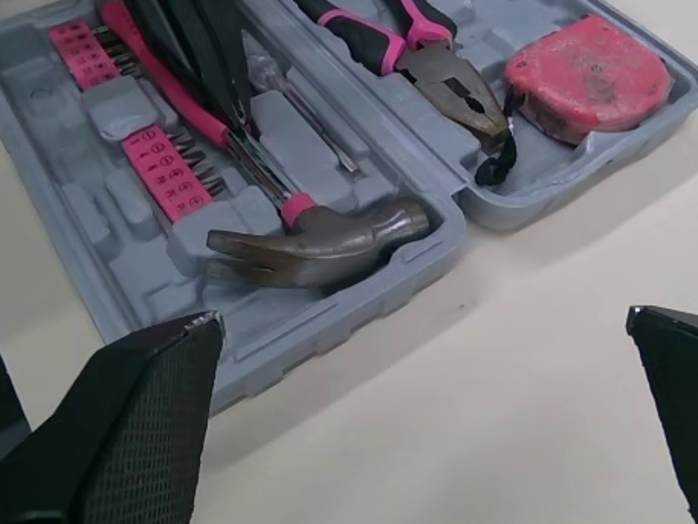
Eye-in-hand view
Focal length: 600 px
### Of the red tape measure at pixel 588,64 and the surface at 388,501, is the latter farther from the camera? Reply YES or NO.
NO

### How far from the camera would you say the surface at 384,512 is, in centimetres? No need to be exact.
17cm

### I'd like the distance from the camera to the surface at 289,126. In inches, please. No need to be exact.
9in

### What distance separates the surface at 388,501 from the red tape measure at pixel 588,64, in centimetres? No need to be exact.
19cm

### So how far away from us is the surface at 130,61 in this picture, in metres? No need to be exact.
0.26m

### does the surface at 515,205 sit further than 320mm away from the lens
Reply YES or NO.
NO

